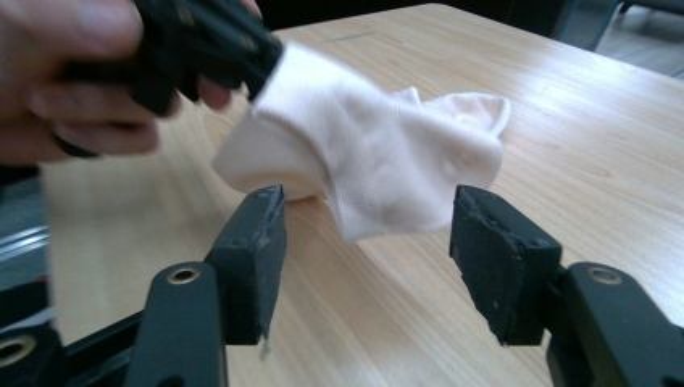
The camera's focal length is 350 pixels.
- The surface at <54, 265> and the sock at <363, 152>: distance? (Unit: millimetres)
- 184 mm
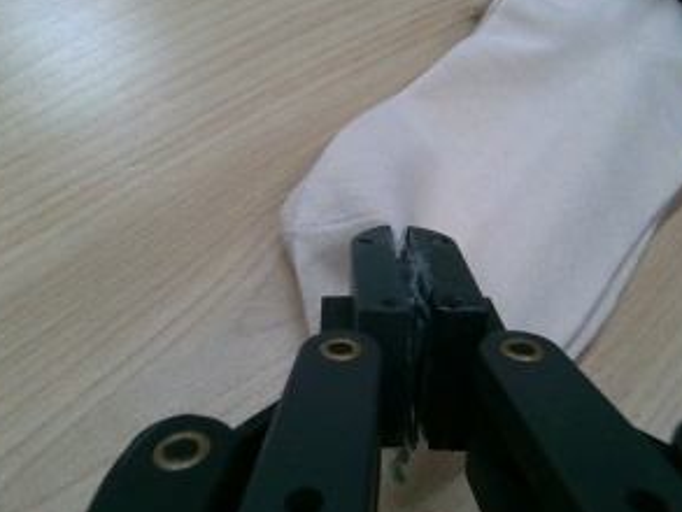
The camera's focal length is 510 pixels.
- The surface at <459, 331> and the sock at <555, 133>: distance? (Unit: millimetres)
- 102 mm
